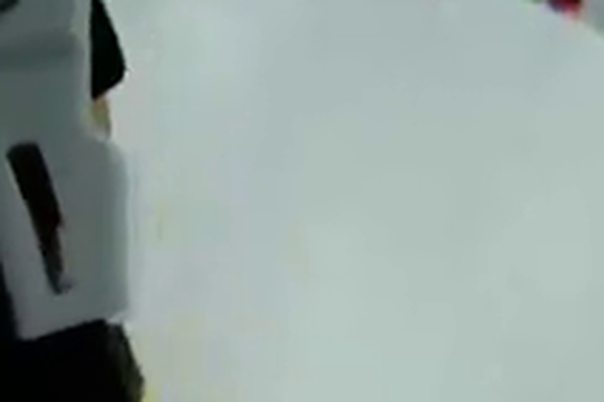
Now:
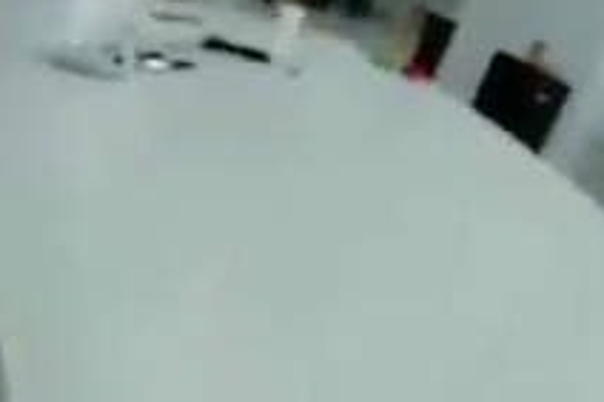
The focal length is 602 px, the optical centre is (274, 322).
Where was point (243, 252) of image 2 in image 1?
[400, 153]
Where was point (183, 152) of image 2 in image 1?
[331, 56]
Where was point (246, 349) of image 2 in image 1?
[406, 249]
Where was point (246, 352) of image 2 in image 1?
[406, 252]
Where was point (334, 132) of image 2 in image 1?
[485, 50]
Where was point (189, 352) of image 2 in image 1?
[344, 247]
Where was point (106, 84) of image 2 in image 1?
out of view
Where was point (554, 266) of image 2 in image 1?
out of view
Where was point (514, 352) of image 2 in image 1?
out of view
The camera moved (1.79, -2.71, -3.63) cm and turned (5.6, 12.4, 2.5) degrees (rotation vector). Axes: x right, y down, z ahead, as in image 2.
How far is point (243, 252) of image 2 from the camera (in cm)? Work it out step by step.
Same point in image 1: (400, 153)
Lens distortion: too large to triangulate
Depth ~ 47.5 cm
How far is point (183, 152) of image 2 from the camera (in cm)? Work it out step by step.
Same point in image 1: (331, 56)
Lens distortion: too large to triangulate
Depth ~ 58.3 cm
